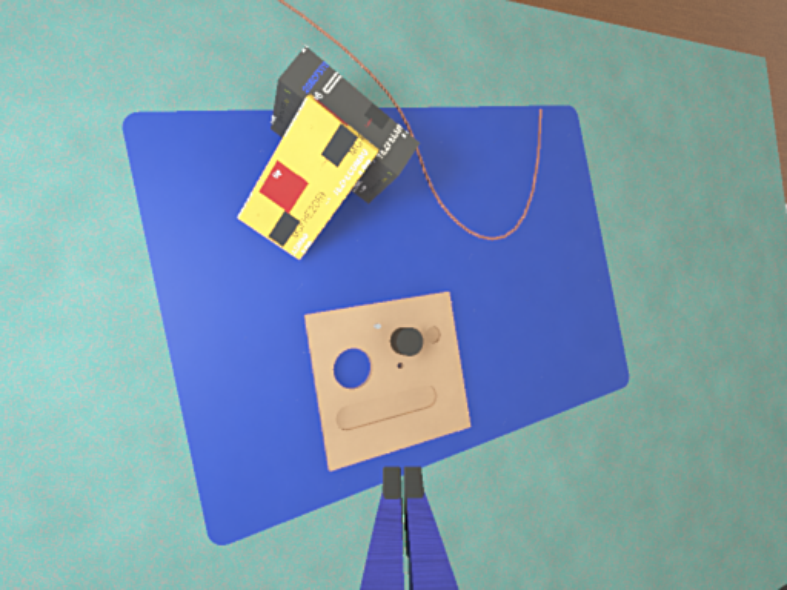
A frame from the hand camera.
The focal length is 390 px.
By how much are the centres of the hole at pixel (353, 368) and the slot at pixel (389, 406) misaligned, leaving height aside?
Approximately 5.9cm
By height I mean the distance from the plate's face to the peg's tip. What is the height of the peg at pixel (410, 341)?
Approximately 2.0cm
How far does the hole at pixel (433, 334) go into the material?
Approximately 0.6cm
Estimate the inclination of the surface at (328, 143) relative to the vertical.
Approximately 45 degrees
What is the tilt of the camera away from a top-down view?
Approximately 21 degrees
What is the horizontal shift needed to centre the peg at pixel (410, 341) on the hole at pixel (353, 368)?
Approximately 6.4cm
